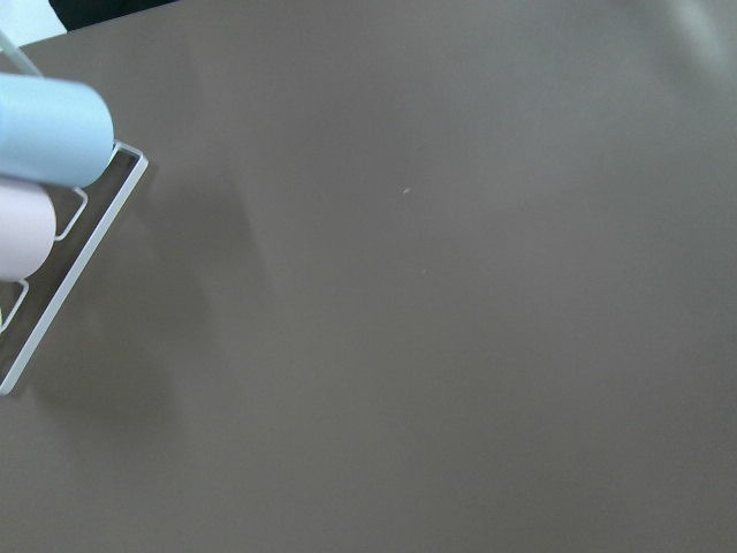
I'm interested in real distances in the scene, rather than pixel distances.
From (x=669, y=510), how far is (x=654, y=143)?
303mm

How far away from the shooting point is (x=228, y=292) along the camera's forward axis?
0.440m

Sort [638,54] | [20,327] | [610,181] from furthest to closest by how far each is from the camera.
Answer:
1. [638,54]
2. [610,181]
3. [20,327]

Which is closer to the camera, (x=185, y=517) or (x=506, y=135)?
(x=185, y=517)

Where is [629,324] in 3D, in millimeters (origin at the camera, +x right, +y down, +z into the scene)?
(210, 36, 433)

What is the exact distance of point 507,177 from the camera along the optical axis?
46.4 cm

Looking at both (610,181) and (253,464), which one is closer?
(253,464)

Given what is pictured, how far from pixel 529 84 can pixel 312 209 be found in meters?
0.228

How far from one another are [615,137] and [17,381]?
1.766 feet

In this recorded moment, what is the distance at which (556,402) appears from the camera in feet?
1.371

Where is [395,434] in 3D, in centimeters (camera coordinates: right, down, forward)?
(2.0, 11.9, 41.2)

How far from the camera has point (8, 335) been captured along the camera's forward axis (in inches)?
16.58

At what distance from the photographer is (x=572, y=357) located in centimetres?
42.6

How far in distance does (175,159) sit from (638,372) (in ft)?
1.390

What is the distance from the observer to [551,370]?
424 millimetres

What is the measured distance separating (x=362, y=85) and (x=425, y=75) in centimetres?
5.9

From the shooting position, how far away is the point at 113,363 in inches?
16.77

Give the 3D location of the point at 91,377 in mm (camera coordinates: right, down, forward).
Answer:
(-220, 77, 423)

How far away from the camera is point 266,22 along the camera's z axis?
503 mm

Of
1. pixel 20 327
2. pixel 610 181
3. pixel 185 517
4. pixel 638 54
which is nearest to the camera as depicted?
pixel 185 517

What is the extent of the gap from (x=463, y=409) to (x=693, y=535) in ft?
0.617

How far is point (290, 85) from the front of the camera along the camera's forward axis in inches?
19.17

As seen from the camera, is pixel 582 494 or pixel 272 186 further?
pixel 272 186
